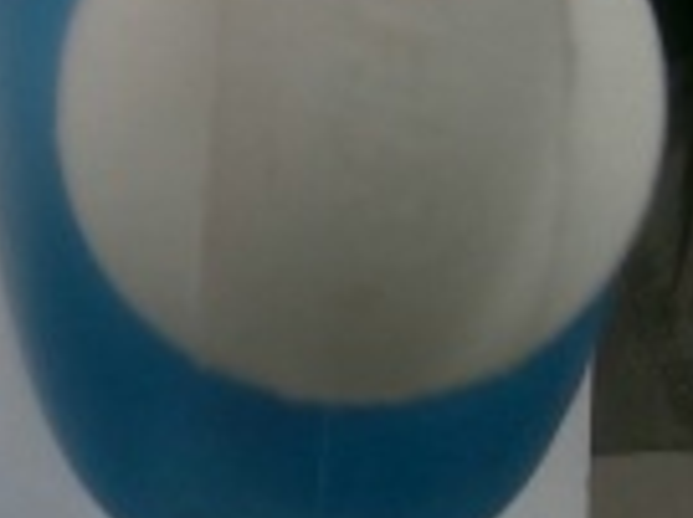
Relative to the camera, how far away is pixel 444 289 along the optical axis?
52 mm

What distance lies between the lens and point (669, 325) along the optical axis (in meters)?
0.512

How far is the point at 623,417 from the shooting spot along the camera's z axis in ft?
1.771

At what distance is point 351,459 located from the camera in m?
0.086

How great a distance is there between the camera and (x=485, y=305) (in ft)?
0.177

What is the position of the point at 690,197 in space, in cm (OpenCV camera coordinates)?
(14.1, -2.8, 51.9)

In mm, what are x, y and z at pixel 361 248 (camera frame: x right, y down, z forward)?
(0, -1, 50)

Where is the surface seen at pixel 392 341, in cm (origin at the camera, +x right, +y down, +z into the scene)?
(0.2, 0.4, 5.4)

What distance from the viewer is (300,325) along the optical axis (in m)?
0.053

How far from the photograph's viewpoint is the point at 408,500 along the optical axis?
94 mm

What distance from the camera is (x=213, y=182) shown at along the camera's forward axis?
5.0 cm

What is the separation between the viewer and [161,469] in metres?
0.090
